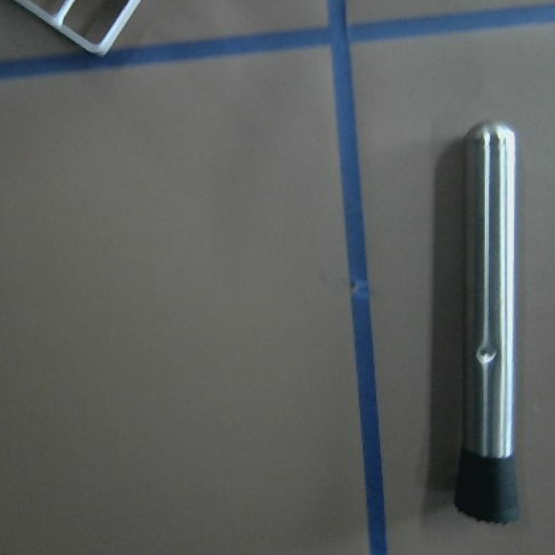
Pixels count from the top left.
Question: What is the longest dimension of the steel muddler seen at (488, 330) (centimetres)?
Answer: 21.2 centimetres

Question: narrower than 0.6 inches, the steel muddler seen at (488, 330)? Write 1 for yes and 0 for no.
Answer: 0

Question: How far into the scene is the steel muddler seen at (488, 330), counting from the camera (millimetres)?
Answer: 324 millimetres

